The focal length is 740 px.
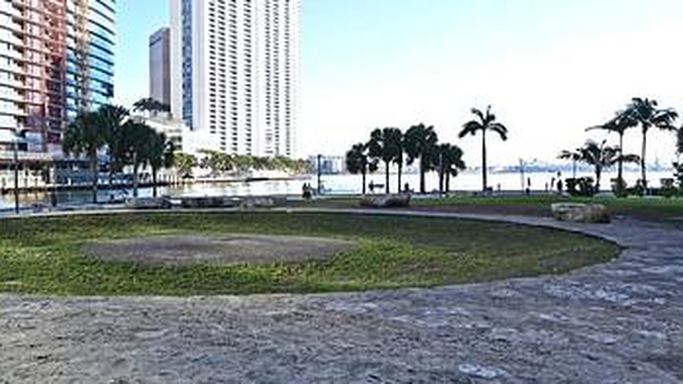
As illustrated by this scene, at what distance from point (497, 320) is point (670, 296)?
3.11 meters

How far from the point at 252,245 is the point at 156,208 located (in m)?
19.5

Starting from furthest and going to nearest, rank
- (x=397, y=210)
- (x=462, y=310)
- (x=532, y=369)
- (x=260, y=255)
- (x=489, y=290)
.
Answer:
(x=397, y=210), (x=260, y=255), (x=489, y=290), (x=462, y=310), (x=532, y=369)

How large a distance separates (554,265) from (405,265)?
8.92 feet

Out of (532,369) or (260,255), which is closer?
(532,369)

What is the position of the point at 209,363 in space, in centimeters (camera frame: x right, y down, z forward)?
(-108, 141, 589)

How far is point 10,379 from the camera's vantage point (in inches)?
206

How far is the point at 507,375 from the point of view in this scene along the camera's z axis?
586 centimetres

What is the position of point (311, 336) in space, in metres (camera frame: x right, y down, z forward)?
(-0.31, 1.39, 7.11)

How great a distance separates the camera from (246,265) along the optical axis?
14.5m

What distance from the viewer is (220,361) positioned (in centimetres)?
598

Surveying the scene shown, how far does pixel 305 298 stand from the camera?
938 cm

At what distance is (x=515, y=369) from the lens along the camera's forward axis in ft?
19.9

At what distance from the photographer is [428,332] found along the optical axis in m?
7.38

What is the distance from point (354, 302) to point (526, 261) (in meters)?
7.27

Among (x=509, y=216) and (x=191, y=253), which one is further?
(x=509, y=216)

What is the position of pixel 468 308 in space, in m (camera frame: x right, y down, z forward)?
(1.41, 1.36, 8.79)

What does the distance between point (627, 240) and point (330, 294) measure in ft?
39.5

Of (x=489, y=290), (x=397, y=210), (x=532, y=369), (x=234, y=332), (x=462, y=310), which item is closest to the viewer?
(x=532, y=369)

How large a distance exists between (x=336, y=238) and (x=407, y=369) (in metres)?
16.0

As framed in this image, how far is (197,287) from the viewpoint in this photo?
1128 centimetres

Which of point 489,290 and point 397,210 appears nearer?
point 489,290

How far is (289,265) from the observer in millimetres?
14689
